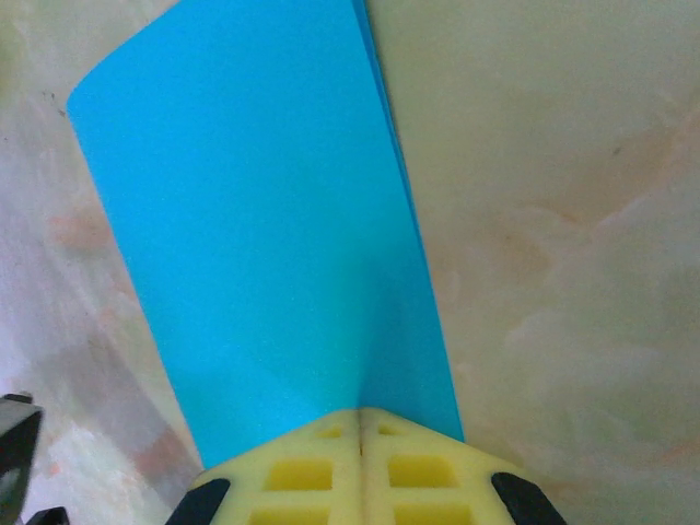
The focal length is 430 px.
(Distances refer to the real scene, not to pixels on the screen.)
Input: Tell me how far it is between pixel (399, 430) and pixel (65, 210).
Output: 160 millimetres
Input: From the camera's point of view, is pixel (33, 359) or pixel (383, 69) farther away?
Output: pixel (33, 359)
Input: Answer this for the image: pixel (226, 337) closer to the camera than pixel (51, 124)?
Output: yes
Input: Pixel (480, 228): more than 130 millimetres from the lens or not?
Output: no
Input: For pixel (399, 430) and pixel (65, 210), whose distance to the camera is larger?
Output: pixel (65, 210)
